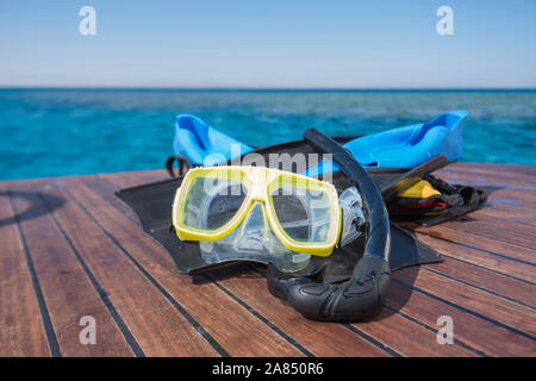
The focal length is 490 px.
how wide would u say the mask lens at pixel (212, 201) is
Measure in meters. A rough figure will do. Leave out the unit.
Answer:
0.08
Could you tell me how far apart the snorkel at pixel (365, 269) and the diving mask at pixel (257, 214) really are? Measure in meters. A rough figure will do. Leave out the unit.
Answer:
0.13
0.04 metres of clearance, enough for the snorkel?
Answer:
no
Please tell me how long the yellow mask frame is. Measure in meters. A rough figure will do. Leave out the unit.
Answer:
0.17
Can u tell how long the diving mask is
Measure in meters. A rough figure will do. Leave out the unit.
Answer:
0.17
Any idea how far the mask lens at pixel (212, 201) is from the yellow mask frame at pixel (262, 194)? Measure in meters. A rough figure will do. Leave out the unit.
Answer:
0.08
